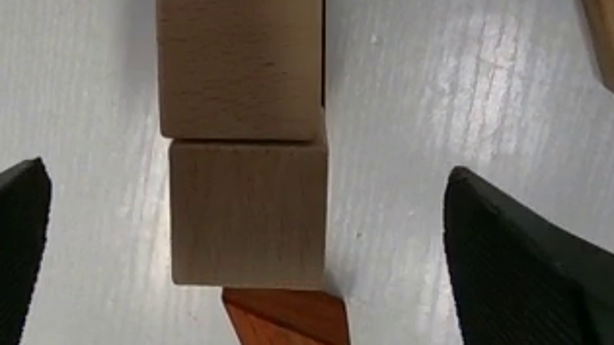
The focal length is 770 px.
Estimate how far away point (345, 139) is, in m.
0.236
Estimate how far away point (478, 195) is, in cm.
12.4
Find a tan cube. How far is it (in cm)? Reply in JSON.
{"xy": [238, 22], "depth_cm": 12.2}
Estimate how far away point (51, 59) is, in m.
0.232
